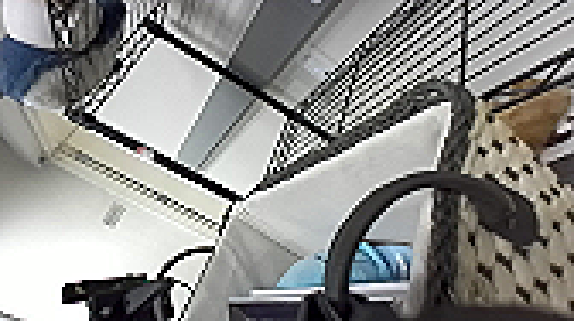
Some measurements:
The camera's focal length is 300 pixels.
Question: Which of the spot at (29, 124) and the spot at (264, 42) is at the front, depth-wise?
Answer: spot at (264, 42)

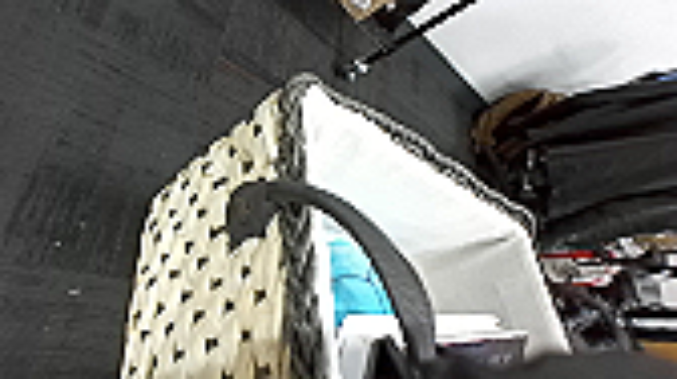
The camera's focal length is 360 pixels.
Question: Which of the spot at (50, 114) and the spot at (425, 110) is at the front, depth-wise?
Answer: spot at (50, 114)

